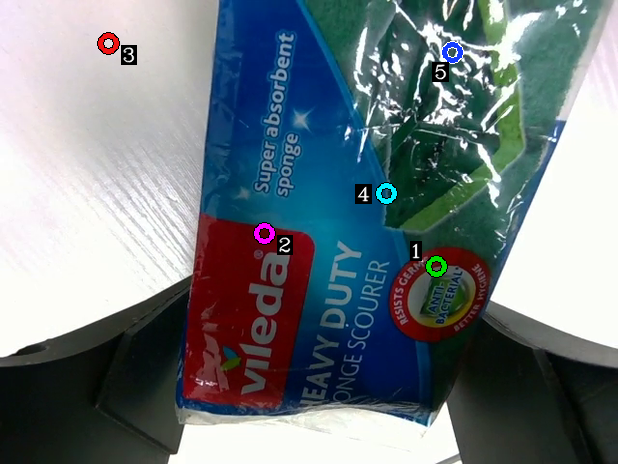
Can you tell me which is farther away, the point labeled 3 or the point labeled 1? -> The point labeled 3
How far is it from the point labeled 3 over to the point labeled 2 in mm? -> 95 millimeters
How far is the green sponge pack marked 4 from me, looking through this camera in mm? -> 78 millimeters
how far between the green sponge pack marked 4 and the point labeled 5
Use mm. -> 30 millimeters
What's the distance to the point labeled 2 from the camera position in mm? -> 80 millimeters
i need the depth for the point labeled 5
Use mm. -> 72 millimeters
